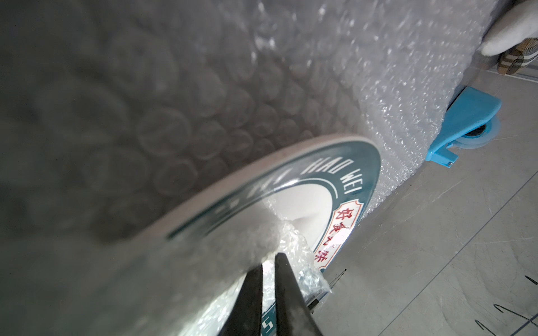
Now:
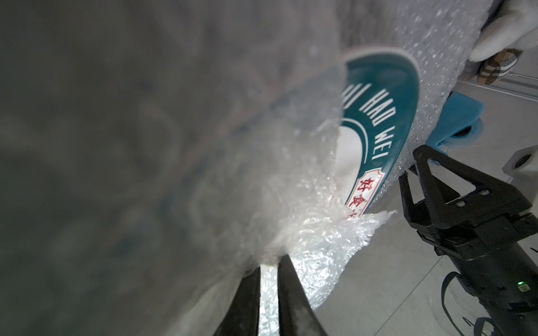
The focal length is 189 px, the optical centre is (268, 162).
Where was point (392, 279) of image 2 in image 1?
[400, 277]
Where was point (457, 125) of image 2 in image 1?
[469, 125]
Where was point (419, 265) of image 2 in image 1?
[429, 264]
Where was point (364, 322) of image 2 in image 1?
[371, 319]
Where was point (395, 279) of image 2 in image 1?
[403, 278]
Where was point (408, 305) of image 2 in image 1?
[417, 305]
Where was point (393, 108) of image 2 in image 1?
moved
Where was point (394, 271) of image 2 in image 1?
[402, 270]
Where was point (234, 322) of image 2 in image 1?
on the gripper
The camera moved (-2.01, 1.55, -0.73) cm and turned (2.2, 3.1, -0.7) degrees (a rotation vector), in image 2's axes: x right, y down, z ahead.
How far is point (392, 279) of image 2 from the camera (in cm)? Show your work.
Match in image 1: (400, 277)
Lens distortion: small, but non-square pixels can throw off triangulation
Depth by eye ≈ 61.5 cm
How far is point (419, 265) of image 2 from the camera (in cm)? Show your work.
Match in image 1: (429, 264)
Lens distortion: small, but non-square pixels can throw off triangulation
Depth by eye ≈ 58.0 cm
